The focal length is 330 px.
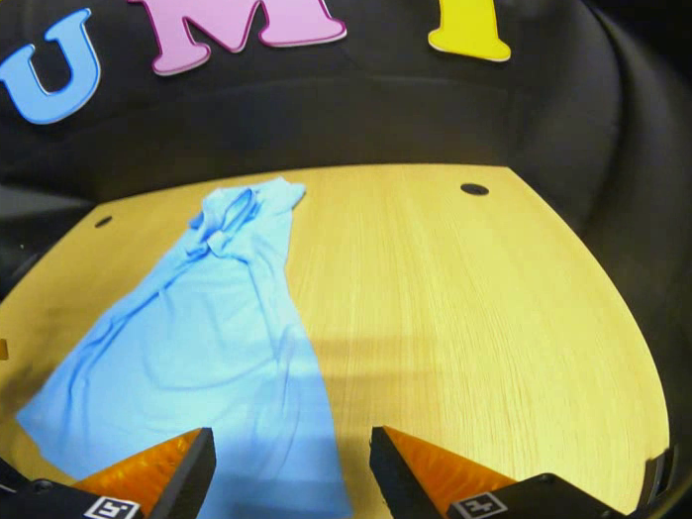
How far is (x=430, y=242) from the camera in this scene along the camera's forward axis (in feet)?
1.384

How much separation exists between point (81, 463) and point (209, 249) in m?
0.361

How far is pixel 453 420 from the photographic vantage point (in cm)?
21.1

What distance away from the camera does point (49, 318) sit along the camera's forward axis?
12.99 inches

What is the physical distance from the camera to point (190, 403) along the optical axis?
0.228 m

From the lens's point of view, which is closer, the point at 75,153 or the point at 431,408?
the point at 431,408

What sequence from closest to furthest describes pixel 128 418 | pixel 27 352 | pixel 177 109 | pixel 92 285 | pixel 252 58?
pixel 128 418 → pixel 27 352 → pixel 92 285 → pixel 252 58 → pixel 177 109

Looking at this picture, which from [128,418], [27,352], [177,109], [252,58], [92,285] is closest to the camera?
[128,418]

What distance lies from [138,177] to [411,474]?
32.73 inches

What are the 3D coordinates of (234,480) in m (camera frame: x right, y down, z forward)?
(-0.075, 0.185, 0.170)

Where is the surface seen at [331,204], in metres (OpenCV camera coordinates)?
(-0.023, -0.107, 0.539)

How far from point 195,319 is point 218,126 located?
1.551ft

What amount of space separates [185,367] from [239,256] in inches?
7.65

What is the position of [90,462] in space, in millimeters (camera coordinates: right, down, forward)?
(-222, 204, 156)

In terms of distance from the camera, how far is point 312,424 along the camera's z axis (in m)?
0.216

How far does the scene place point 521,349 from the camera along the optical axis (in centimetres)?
26.3

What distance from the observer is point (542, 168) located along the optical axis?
653mm

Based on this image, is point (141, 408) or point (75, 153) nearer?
point (141, 408)

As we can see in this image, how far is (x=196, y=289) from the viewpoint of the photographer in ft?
1.194

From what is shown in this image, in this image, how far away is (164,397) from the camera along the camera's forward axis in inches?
9.10

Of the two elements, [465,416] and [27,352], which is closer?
[465,416]

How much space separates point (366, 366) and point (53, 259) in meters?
0.726

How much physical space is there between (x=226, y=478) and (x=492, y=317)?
296mm
